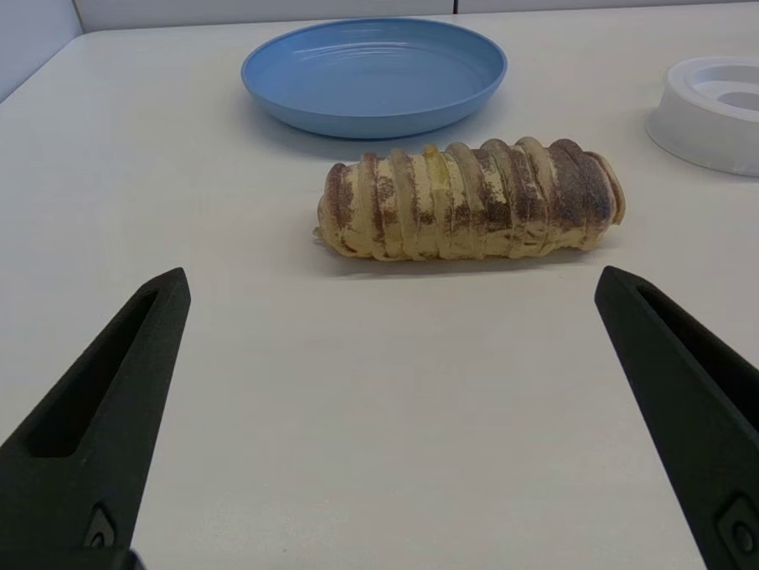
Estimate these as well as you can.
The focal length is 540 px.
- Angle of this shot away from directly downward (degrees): 49°
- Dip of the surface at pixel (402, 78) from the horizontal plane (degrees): 3°
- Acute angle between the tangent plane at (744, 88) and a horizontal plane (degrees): 22°
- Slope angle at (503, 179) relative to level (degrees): 16°
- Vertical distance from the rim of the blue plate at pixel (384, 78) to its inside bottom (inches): 1 inch
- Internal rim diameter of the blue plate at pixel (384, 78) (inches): 7 inches
